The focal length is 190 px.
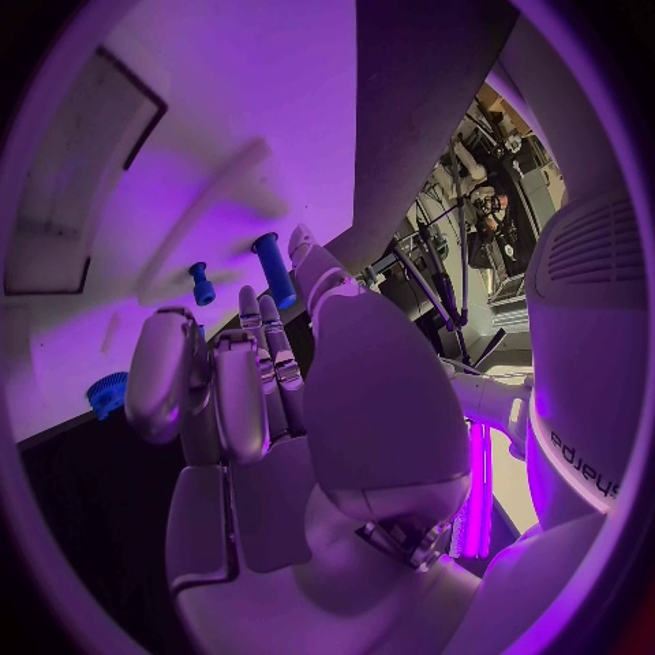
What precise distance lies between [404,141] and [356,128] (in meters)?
0.064

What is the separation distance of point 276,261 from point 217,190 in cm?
5.6

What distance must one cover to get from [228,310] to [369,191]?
19.2 centimetres

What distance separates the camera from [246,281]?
0.169 metres

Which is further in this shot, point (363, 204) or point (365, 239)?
point (365, 239)

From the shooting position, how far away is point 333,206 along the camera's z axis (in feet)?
0.506

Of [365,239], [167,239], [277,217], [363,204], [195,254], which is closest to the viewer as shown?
[167,239]

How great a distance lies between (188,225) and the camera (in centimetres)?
7.3

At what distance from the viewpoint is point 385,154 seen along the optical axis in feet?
0.408

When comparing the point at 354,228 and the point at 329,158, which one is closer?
the point at 329,158

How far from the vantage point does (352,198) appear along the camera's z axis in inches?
6.39

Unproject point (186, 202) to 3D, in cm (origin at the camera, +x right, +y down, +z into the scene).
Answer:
(-6.2, -4.5, 6.3)

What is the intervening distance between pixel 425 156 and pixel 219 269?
223 millimetres

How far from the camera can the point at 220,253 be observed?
0.351 feet

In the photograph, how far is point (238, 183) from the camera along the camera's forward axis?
0.242 feet

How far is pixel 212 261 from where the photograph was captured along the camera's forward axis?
0.108 metres

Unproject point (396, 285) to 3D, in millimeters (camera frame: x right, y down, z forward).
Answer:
(600, -264, 1433)

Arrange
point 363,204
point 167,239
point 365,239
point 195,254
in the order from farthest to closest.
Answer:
1. point 365,239
2. point 363,204
3. point 195,254
4. point 167,239

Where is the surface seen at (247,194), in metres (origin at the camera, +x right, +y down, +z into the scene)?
(-0.040, -0.056, 0.084)

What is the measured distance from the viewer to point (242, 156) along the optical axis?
0.064 meters

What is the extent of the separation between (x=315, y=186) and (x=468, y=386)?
1.602 feet

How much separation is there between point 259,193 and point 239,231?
0.082ft
